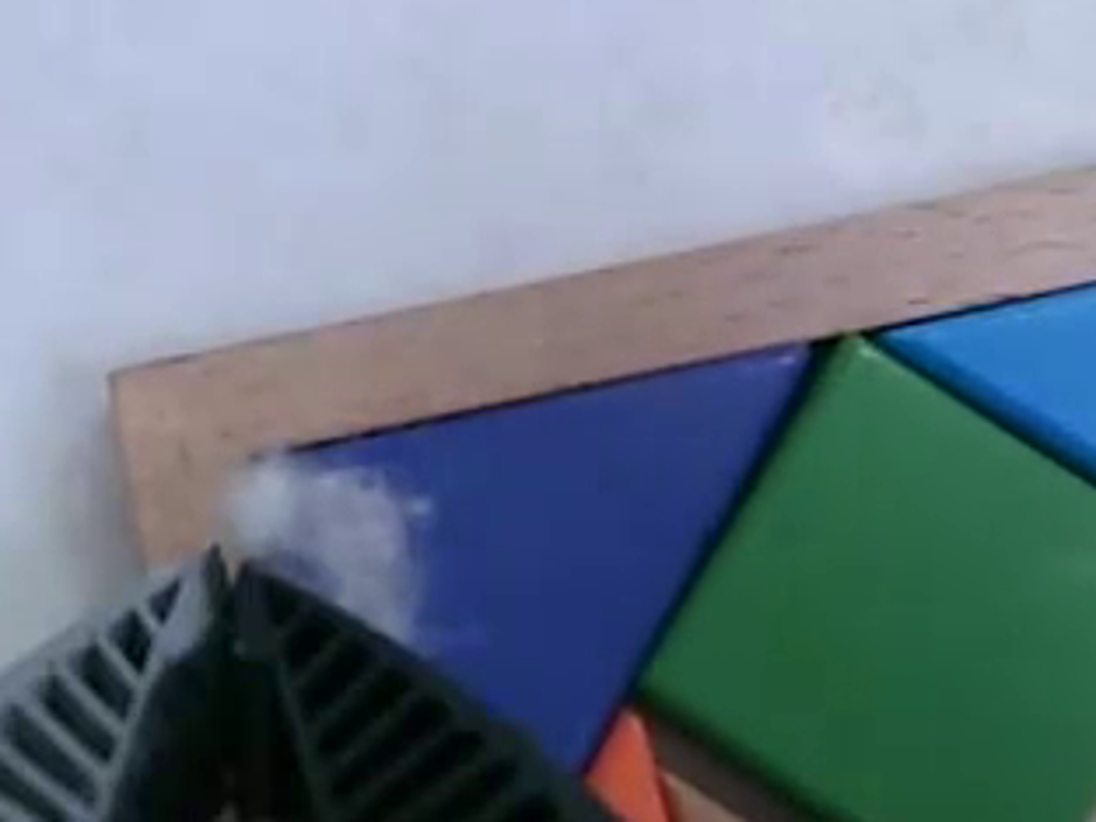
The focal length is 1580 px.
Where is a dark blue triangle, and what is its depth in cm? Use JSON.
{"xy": [583, 515], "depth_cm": 12.6}
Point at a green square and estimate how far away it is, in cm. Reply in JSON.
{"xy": [936, 624], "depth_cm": 12.6}
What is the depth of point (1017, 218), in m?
0.136
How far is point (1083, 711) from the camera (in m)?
0.125
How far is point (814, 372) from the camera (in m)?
0.132
